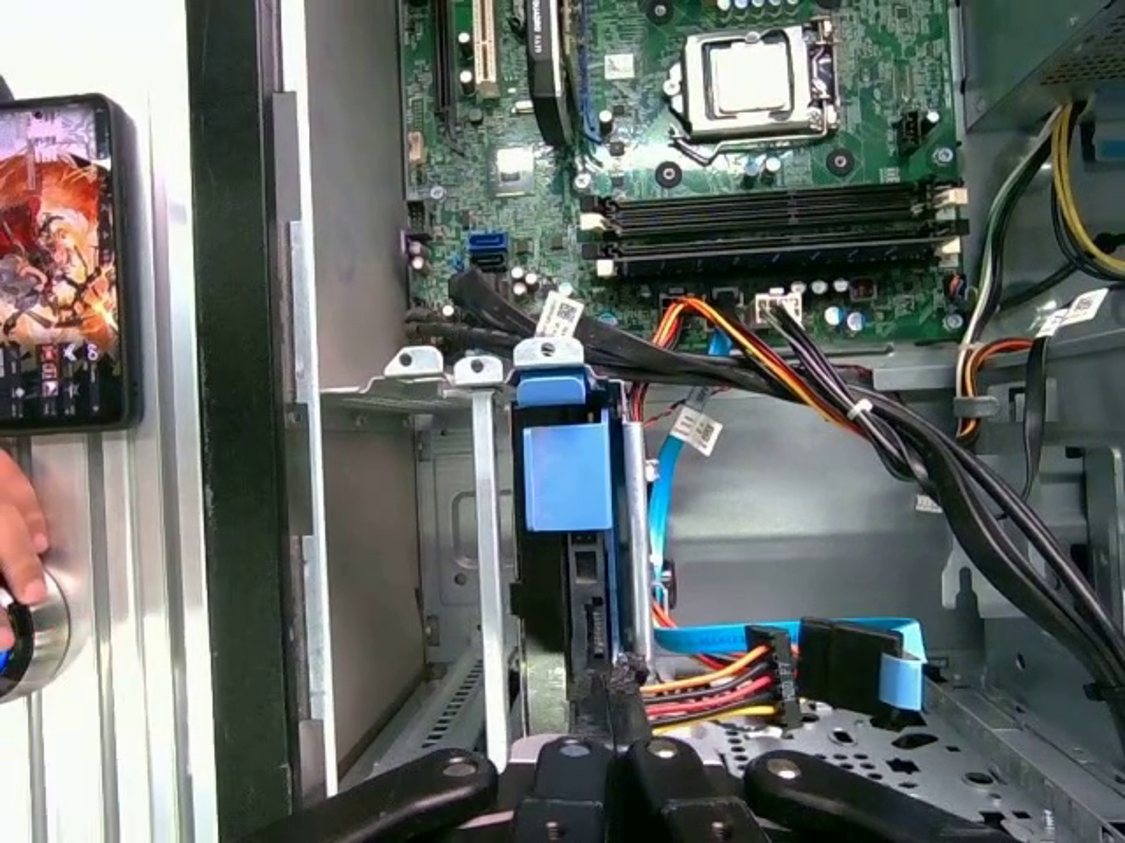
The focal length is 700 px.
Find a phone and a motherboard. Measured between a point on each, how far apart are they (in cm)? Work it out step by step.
Phone: pixel (67, 373), depth ≈ 34.3 cm
Motherboard: pixel (626, 157), depth ≈ 31.2 cm
Difference across the image ≈ 29.2 cm
Depth difference = 34.3 − 31.2 = 3.1 cm
Straight-line distance = √(difference across the image² + depth difference²) = √(29.2² + 3.1²) = 29.4 cm
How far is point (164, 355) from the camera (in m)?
0.35
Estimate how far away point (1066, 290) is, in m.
0.30
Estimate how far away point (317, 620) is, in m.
0.17
